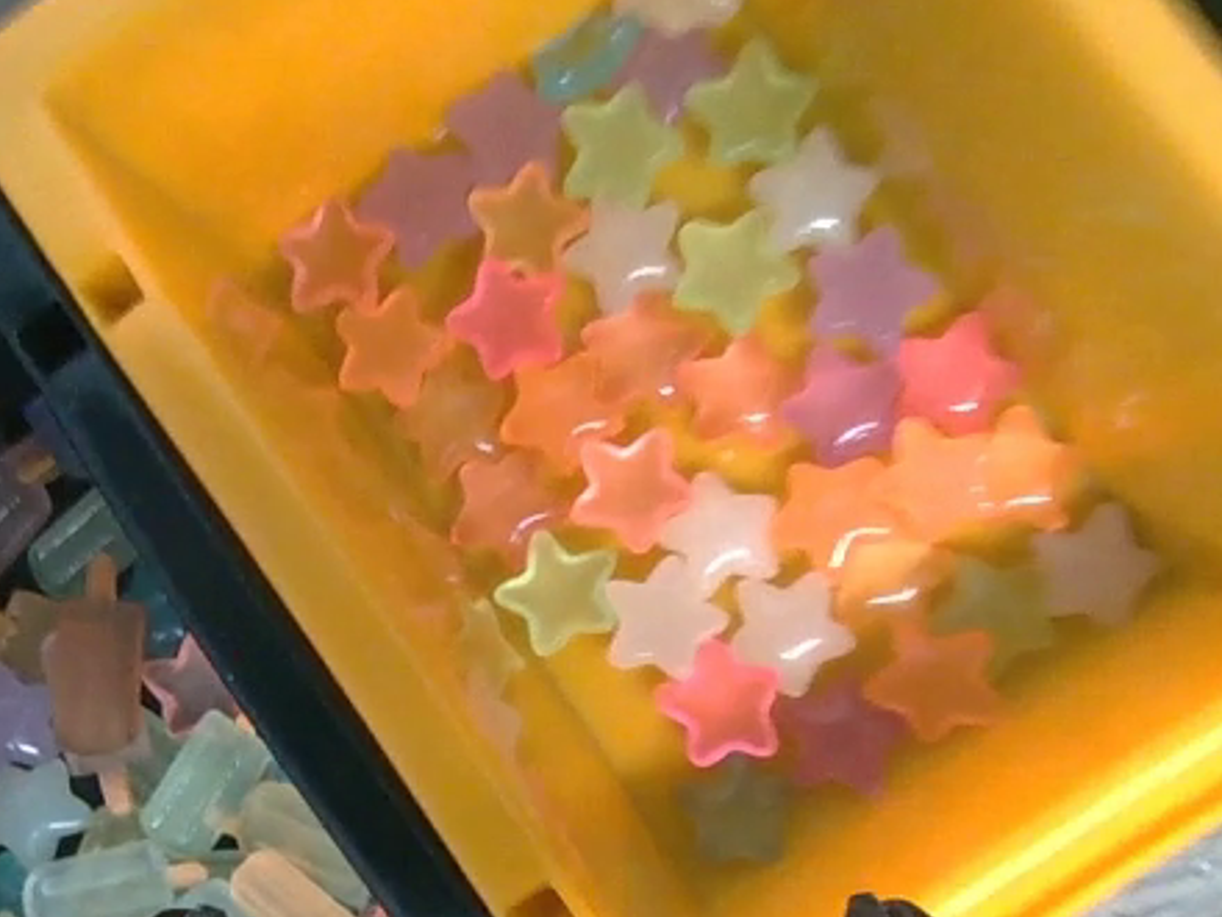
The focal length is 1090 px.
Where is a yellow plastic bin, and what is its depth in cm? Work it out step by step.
Position in the image: (1192, 284)
Edge pixels: (307, 632), (1200, 23)
Span in the image = √((1200 − 307)² + (632 − 23)²) = 1081 px
Physical span ≈ 11.9 cm
Distance = focal length × physical span ÷ span in the image = 1090 × 11.9 ÷ 1081 = 12.0 cm
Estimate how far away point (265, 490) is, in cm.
12.6
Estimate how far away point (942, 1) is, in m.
0.139
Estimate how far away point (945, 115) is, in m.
0.156
